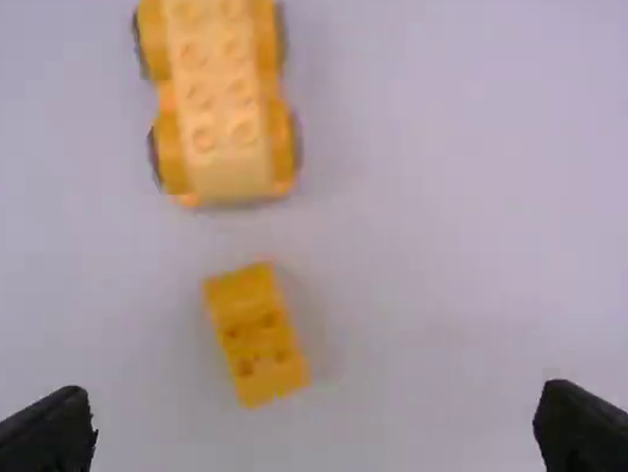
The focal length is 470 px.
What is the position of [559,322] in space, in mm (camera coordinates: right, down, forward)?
(129, 45, 244)

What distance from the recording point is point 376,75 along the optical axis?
22.9cm

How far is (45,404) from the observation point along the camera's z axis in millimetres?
81

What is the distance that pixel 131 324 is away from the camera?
21.5 cm

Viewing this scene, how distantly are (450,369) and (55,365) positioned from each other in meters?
0.188

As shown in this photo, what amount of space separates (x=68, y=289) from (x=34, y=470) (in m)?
0.151

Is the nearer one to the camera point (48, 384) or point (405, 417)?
point (48, 384)

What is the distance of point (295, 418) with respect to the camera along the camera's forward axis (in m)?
0.225

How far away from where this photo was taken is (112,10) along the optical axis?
21.2cm

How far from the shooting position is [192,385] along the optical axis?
0.219 metres

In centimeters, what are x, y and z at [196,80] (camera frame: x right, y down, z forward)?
(-4.5, -6.0, 18.0)

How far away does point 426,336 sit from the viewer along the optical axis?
0.767 ft

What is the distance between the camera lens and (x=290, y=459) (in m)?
0.225

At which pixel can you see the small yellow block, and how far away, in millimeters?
[254,335], 202 millimeters

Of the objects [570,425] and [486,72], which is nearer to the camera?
[570,425]

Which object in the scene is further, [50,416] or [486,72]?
[486,72]

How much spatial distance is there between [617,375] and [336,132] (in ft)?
0.652

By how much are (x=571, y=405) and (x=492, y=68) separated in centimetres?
19.9
